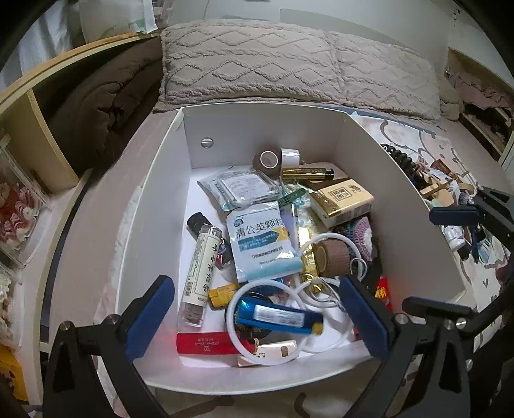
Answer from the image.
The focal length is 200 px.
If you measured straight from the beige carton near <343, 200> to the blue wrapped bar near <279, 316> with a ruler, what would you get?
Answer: 154 millimetres.
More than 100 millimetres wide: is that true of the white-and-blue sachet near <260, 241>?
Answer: No.
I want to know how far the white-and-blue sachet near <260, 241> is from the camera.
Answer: 205 millimetres.
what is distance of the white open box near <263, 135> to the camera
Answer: 287 millimetres.
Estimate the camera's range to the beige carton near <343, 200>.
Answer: 221 millimetres.
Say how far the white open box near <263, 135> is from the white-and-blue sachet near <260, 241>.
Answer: 174 millimetres.
